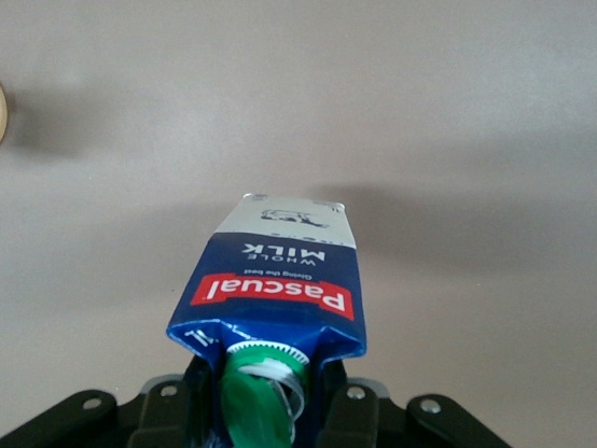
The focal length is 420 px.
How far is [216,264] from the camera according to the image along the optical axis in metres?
0.16

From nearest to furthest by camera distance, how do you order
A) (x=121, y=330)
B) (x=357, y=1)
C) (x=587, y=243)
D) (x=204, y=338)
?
(x=204, y=338) → (x=357, y=1) → (x=587, y=243) → (x=121, y=330)

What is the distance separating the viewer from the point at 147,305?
0.51m

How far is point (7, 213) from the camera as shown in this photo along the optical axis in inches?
19.39

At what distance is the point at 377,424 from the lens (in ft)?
0.35

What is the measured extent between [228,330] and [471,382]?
18.14 inches

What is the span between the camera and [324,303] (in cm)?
14.2

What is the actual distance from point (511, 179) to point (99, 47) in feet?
1.54

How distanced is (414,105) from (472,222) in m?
0.14

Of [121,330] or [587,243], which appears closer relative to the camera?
[587,243]

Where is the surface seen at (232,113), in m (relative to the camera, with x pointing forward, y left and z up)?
(0.454, 0.072, 0.121)

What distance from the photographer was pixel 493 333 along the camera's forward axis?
0.49 metres

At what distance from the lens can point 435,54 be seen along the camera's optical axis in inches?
16.93

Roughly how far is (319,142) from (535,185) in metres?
0.24

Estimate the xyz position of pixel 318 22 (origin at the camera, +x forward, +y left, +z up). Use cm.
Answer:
(43.0, -2.1, 21.1)

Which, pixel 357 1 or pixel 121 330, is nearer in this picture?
pixel 357 1

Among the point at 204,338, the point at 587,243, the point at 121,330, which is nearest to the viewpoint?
the point at 204,338

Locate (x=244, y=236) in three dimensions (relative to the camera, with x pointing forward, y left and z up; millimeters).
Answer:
(185, 24, -5)

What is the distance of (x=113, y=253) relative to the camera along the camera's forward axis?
1.622ft

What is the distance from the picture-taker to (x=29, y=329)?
0.52 metres

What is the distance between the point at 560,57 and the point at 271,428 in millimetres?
471

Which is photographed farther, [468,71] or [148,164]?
[148,164]

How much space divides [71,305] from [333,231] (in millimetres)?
441
